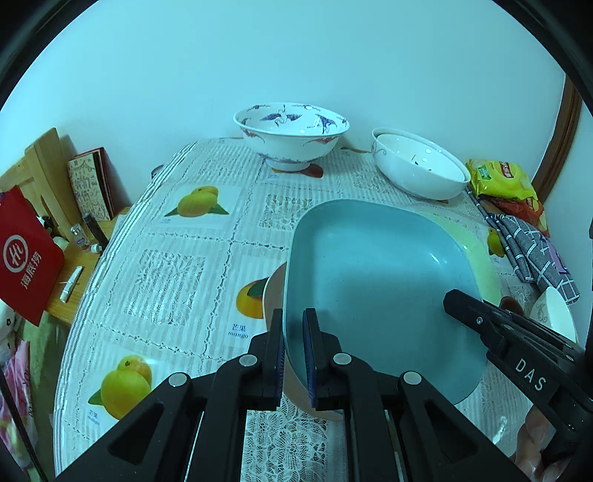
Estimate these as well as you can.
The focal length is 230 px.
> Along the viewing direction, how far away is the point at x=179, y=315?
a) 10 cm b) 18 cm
b) 18 cm
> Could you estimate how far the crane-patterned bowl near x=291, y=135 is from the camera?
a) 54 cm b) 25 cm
b) 25 cm
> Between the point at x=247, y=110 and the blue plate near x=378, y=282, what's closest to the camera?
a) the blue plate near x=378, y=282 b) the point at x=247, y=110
a) the blue plate near x=378, y=282
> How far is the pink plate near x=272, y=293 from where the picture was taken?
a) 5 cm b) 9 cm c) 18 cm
c) 18 cm
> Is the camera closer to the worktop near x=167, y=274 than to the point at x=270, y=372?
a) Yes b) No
b) No
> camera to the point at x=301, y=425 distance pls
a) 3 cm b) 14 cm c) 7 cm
b) 14 cm
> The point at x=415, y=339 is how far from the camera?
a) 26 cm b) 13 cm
b) 13 cm
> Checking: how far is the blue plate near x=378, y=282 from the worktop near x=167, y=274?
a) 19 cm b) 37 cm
a) 19 cm
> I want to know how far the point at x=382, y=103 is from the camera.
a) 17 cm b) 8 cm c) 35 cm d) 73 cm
c) 35 cm
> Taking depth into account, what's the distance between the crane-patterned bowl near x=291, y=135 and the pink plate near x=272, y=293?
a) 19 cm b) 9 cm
a) 19 cm
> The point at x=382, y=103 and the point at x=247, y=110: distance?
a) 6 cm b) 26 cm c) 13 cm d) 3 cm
b) 26 cm
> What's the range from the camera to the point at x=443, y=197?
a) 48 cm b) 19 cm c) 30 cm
c) 30 cm
